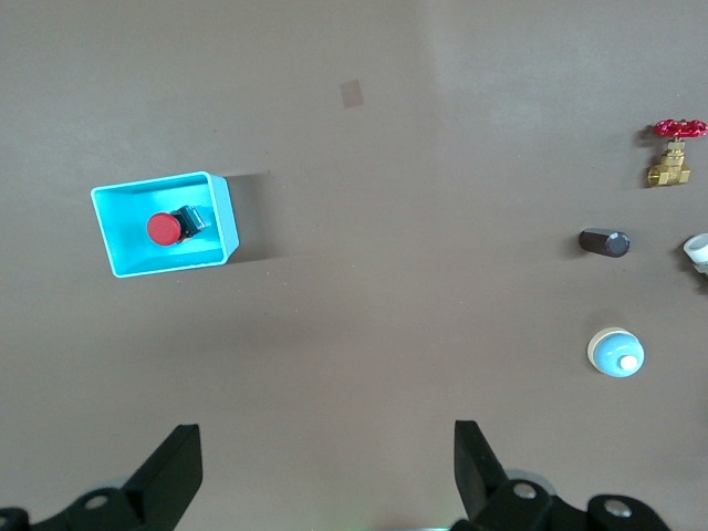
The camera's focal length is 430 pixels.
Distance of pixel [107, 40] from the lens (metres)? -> approx. 0.514 m
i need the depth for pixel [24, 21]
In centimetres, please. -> approx. 51.3 cm
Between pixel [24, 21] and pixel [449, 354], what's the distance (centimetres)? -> approx. 67.4 cm
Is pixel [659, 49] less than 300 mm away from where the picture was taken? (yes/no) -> no
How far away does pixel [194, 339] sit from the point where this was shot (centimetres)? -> approx. 60.2 cm
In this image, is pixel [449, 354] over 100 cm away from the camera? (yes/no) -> no
